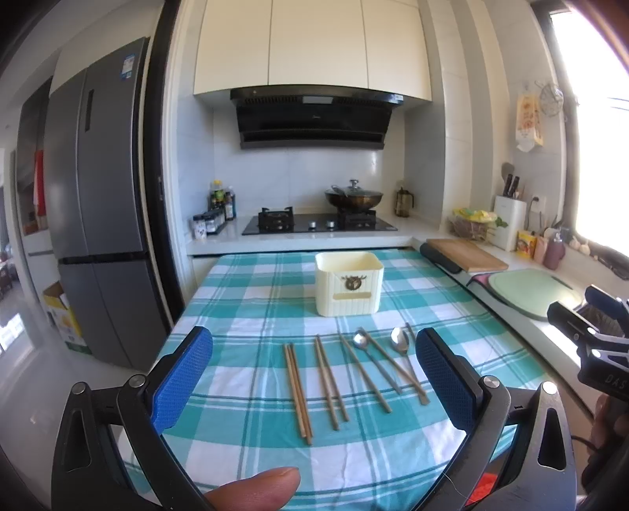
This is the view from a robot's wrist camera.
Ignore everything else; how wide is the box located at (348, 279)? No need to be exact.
161 mm

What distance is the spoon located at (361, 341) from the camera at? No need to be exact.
483 mm

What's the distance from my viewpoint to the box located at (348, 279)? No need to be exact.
557 mm

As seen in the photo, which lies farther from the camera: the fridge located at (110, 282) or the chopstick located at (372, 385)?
the fridge

